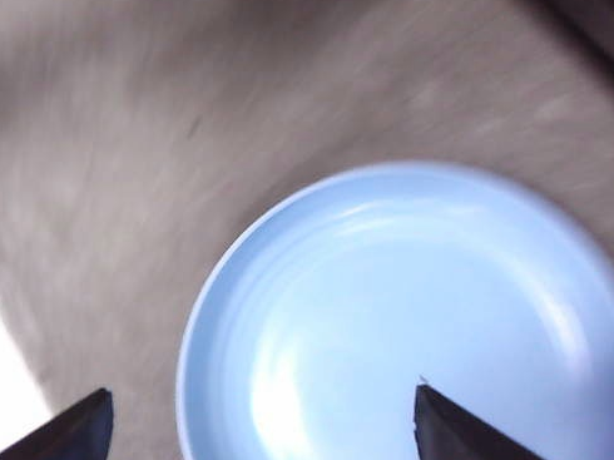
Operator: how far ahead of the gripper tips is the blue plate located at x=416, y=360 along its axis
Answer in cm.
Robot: 12.7 cm
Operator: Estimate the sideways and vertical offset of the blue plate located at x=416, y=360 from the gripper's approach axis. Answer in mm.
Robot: right by 71 mm, down by 63 mm
